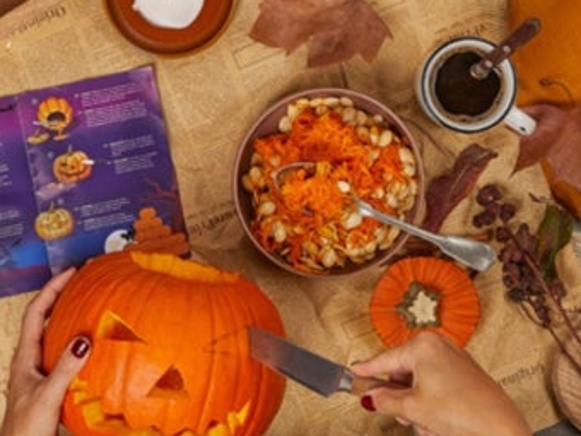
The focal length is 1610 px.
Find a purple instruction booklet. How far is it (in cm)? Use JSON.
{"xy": [31, 187], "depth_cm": 145.6}
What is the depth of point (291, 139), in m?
1.39
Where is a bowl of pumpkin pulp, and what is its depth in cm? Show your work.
Location: (327, 182)
Edges: (267, 257), (385, 106)
Size in pixels = sqrt((385 - 267)**2 + (257 - 106)**2) = 192 px
Actual size ~ 16.4 cm
Distance from the camera = focal length * actual size / size in pixels = 1610 * 16.4 / 192 = 137.5 cm
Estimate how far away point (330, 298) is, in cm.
145.5
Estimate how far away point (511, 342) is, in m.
1.45
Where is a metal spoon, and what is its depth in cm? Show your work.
Location: (443, 241)
Edges: (277, 168), (494, 262)
Size in pixels = sqrt((494 - 277)**2 + (262 - 168)**2) = 236 px
Actual size ~ 20.2 cm
Distance from the camera = focal length * actual size / size in pixels = 1610 * 20.2 / 236 = 137.8 cm
